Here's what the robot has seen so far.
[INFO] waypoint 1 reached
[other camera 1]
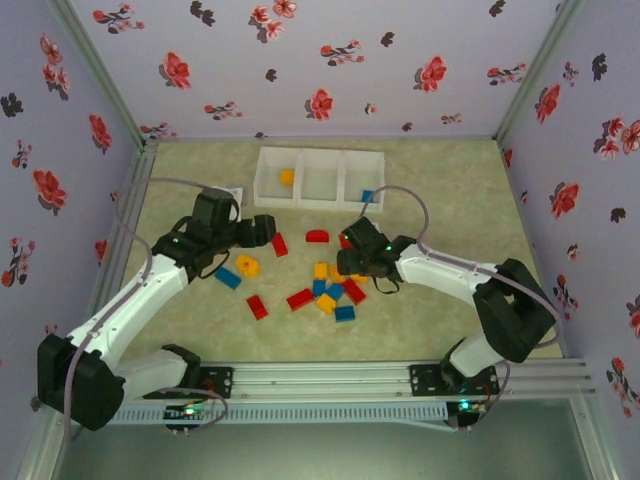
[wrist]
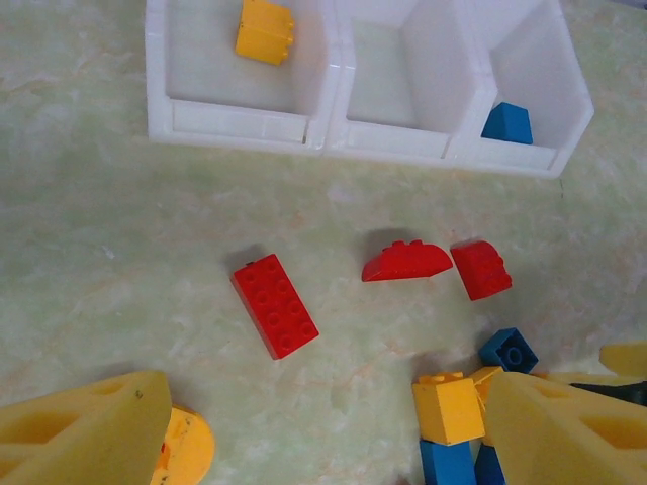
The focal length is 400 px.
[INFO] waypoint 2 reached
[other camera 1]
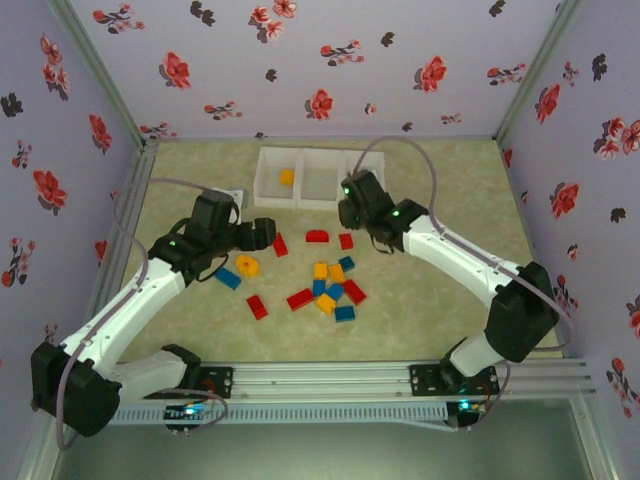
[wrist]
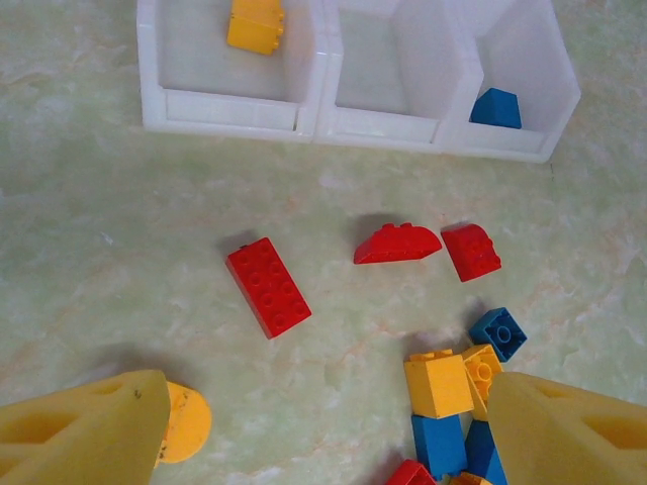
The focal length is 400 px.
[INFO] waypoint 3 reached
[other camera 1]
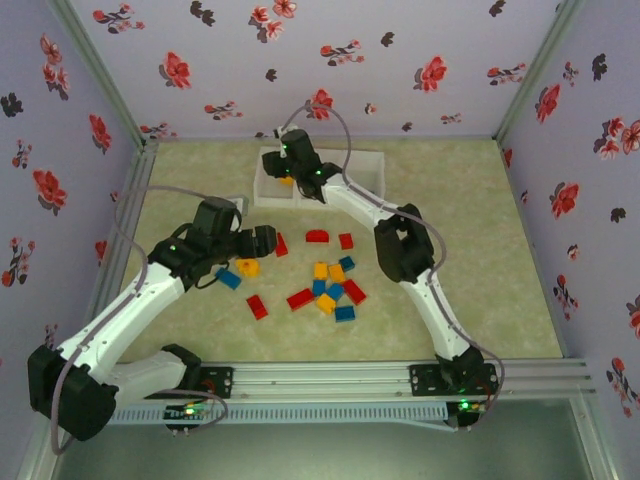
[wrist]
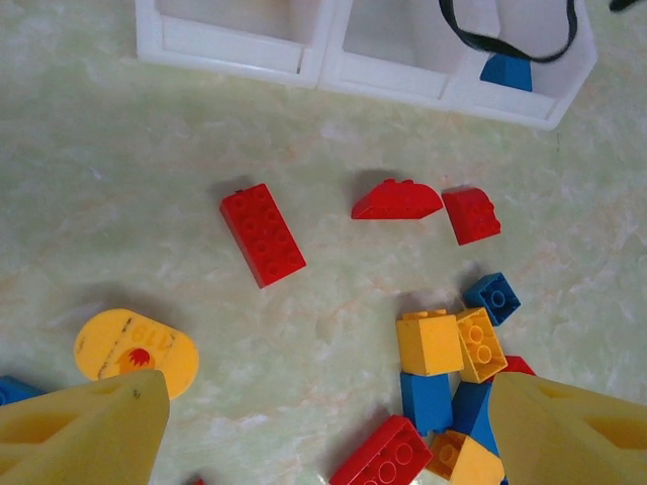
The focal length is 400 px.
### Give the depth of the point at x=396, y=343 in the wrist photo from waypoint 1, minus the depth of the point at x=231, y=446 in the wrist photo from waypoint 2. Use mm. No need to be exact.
51 millimeters

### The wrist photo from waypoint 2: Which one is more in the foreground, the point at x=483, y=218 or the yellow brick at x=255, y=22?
the yellow brick at x=255, y=22

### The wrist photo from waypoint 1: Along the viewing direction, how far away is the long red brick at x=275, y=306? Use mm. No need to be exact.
around 259 millimeters

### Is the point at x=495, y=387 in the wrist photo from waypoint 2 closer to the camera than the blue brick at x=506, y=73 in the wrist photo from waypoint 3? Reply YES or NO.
YES

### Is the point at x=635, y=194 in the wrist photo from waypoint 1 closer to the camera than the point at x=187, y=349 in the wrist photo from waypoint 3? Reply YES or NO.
NO

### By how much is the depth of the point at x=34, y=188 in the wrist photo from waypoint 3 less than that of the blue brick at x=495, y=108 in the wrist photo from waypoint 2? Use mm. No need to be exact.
141 millimeters

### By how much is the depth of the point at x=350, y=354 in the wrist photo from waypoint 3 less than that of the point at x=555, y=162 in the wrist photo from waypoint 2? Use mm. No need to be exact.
150 millimeters

